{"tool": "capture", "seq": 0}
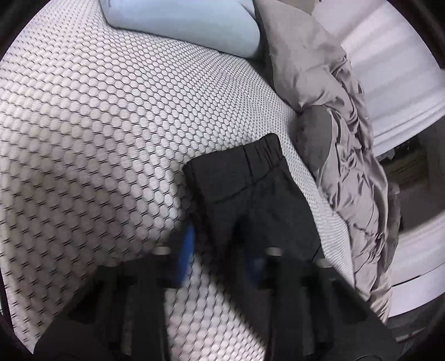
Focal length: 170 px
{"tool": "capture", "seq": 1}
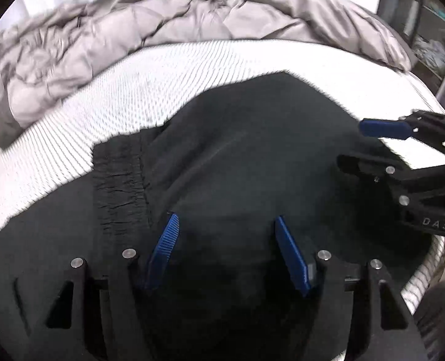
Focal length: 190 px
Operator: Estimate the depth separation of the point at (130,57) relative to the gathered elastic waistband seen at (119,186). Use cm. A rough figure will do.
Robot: 25 cm
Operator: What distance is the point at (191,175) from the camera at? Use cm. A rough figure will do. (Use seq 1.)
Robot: 16 cm
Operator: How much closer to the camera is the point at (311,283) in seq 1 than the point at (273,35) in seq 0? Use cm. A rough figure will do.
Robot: 25 cm
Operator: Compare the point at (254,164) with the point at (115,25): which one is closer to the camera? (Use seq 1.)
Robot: The point at (254,164)
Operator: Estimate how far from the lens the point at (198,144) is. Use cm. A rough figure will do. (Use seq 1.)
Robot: 18 cm
